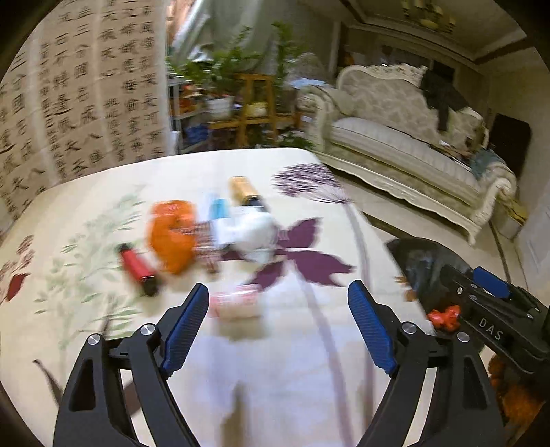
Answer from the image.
Distance (the tan box @ (244, 191), the blue-and-white packet @ (218, 208)) ... 3.9cm
depth to the red tube @ (138, 268) ... 15.8cm
the cream tablecloth @ (103, 213) depth value ... 23.9cm
camera distance difference the orange bag @ (174, 236) vs the pink-and-white wrapper @ (235, 304) ... 2.6cm
depth margin the blue-and-white packet @ (218, 208) over the crumpled white wad @ (256, 234) ... 5.6cm
the tan box @ (244, 191) range from camera ... 25.8cm
the spot at (119, 290) camera depth ... 16.0cm
closer one (the spot at (370, 397), the spot at (187, 267)) ... the spot at (370, 397)
